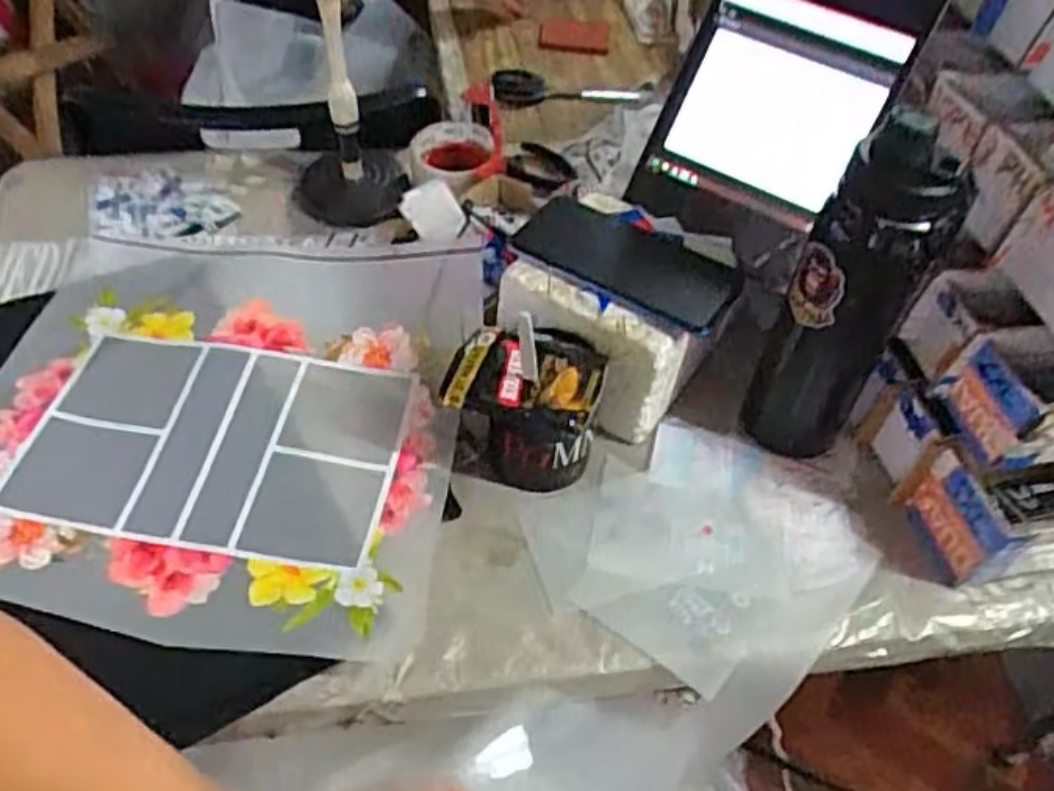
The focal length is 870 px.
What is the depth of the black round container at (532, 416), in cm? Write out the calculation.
Edges: (438, 392), (601, 392)
Physical size ≈ 11.9 cm
Size in pixels = 601 − 438 = 163 px
Depth = focal length × physical size / size in pixels = 870 × 11.9 / 163 = 63.5 cm
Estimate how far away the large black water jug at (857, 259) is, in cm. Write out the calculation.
Edges: (935, 119), (749, 438)
Physical size ≈ 25.8 cm
Size in pixels = √((935 − 749)² + (438 − 119)²) = 369 px
Depth = focal length × physical size / size in pixels = 870 × 25.8 / 369 = 60.8 cm
